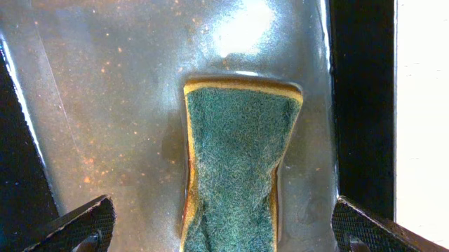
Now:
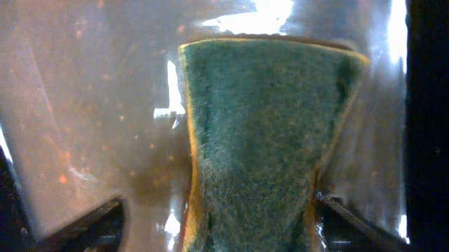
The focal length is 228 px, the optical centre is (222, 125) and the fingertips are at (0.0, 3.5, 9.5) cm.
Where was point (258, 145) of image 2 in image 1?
[235, 154]
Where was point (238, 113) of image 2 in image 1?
[222, 133]
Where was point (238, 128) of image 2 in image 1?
[222, 143]
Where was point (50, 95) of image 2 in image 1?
[77, 115]
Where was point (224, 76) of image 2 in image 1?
[213, 111]
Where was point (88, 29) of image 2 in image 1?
[110, 67]
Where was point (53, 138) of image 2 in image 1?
[79, 149]
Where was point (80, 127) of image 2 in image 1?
[101, 140]
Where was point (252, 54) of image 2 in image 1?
[230, 99]
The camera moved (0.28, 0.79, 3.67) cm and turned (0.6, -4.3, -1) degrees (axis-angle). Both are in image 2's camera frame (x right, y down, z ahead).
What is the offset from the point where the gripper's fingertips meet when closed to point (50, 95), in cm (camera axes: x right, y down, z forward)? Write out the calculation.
Match in image 1: (77, 115)
Lens distortion: small
Without the rotation = (77, 115) rotated by (-0.6, 4.3, 1) degrees = (100, 115)
Shift in x = 100 - 50 = 50 px
Pixels from centre = 100 - 222 = -122 px
Depth = (focal length * move right - pixels from centre * move ahead) / shift = (228 * 0.28 - (-122) * 3.67) / 50 = (63.84 - (-447.74)) / 50 = 511.58 / 50 = 10.2 cm
Right of the camera = (x - centre x) * depth / focal length = (50 - 222) * 10.2 / 228 = -7.7 cm
Down from the camera = (y - centre y) * depth / focal length = (95 - 125) * 10.2 / 228 = -1.3 cm
Offset = (right, down, depth) - fingertips = (-7.7, -1.3, 10.2) - (0.0, 3.5, 9.5) = (-7.7, -4.8, 0.7) cm
Between the fingers? no
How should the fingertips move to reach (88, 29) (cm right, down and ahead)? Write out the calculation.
Match in image 1: (110, 67)
Lens distortion: small
Without the rotation = (110, 67) rotated by (-0.6, 4.3, 1) degrees = (132, 70)
Shift in x = 132 - 88 = 44 px
Pixels from centre = 132 - 222 = -90 px
Depth = (focal length * move right - pixels from centre * move ahead) / shift = (228 * 0.28 - (-90) * 3.67) / 44 = (63.84 - (-330.3)) / 44 = 394.14 / 44 = 9.0 cm
Right of the camera = (x - centre x) * depth / focal length = (88 - 222) * 9.0 / 228 = -5.3 cm
Down from the camera = (y - centre y) * depth / focal length = (29 - 125) * 9.0 / 228 = -3.8 cm
Offset = (right, down, depth) - fingertips = (-5.3, -3.8, 9.0) - (0.0, 3.5, 9.5) = (-5.3, -7.3, -0.5) cm
Between the fingers? no
